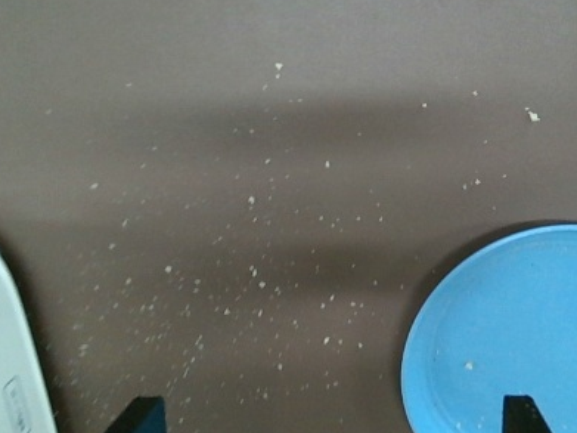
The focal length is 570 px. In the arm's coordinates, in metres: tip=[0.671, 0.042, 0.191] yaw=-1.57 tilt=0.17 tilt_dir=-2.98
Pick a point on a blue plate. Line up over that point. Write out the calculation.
Blue plate: at (571, 316)
Spot straight below the gripper: (346, 209)
Gap right in the picture ≈ 0.145 m
Gap up in the picture ≈ -0.075 m
Picture right, in the arm's axes = (cos(yaw), sin(yaw)) = (cos(-1.57), sin(-1.57)) = (0.001, -1.000)
Picture up, in the arm's axes = (-sin(yaw), cos(yaw)) = (1.000, 0.001)
Move = gap right × picture right + gap up × picture up = 0.145 × (0.001, -1.000) + (-0.075) × (1.000, 0.001) = (-0.075, -0.145) m
Goal = tip + move = (0.671, 0.042) + (-0.075, -0.145) = (0.596, -0.103) m
Length of the move = √((-0.075)² + (-0.145)²) = 0.163 m
Already lined up (within 0.02 m)? 0.163 ≥ 0.02, so no
